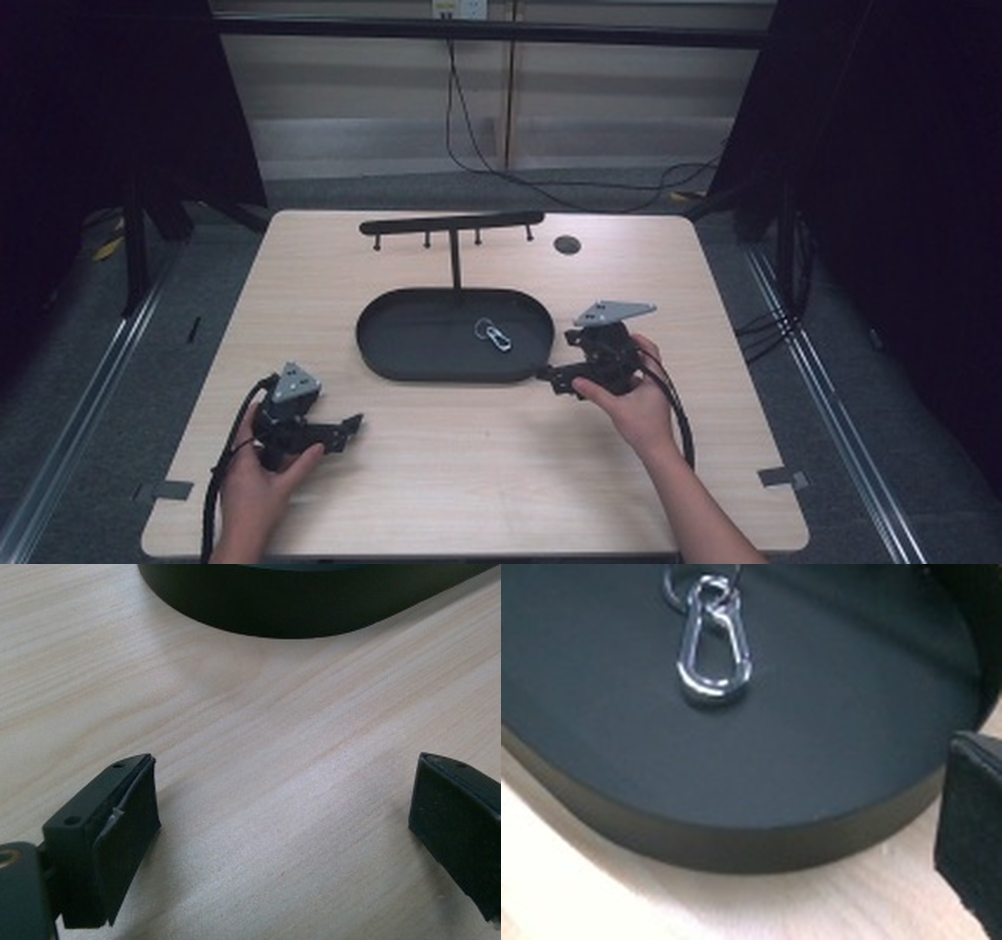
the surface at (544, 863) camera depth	17.6cm.
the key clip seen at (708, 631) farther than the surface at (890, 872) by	4.2cm.
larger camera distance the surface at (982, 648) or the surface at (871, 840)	The surface at (982, 648).
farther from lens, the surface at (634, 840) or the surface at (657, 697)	The surface at (657, 697).
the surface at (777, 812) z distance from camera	18.5cm.
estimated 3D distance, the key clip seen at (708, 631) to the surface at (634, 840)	8.4cm.
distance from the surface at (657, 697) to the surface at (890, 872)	8.7cm.
